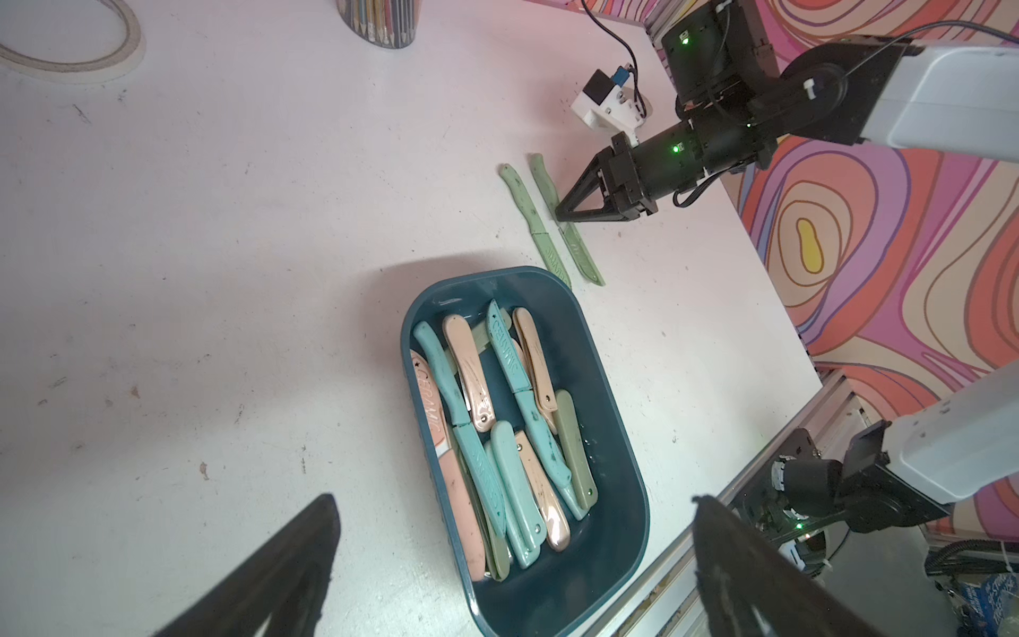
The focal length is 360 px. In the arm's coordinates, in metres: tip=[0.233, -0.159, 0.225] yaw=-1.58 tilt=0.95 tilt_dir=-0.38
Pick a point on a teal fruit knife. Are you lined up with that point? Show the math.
Teal fruit knife: pixel (483, 472)
Spot straight below the gripper: (385, 487)
Offset right in the picture ≈ 0.070 m
Offset up in the picture ≈ 0.011 m
Picture right, in the arm's axes = (cos(yaw), sin(yaw)) = (cos(-1.58), sin(-1.58)) = (-0.009, -1.000)
Picture up, in the arm's axes = (-sin(yaw), cos(yaw)) = (1.000, -0.009)
Move = offset right × picture right + offset up × picture up = 0.070 × (-0.009, -1.000) + 0.011 × (1.000, -0.009) = (0.010, -0.070) m
New position = tip + move = (0.233, -0.159) + (0.010, -0.070) = (0.243, -0.229) m
Distance to move = √(0.010² + (-0.070)²) = 0.071 m
Lined up (within 0.02 m)? 0.071 ≥ 0.02, so no
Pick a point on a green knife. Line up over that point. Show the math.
Green knife: pixel (546, 248)
Spot straight below the gripper: (385, 487)
Offset right in the picture ≈ 0.144 m
Offset up in the picture ≈ 0.228 m
Picture right, in the arm's axes = (cos(yaw), sin(yaw)) = (cos(-1.58), sin(-1.58)) = (-0.009, -1.000)
Picture up, in the arm's axes = (-sin(yaw), cos(yaw)) = (1.000, -0.009)
Move = offset right × picture right + offset up × picture up = 0.144 × (-0.009, -1.000) + 0.228 × (1.000, -0.009) = (0.227, -0.146) m
New position = tip + move = (0.233, -0.159) + (0.227, -0.146) = (0.460, -0.305) m
Distance to move = √(0.227² + (-0.146)²) = 0.270 m
Lined up before the move (within 0.02 m)? 0.270 ≥ 0.02, so no
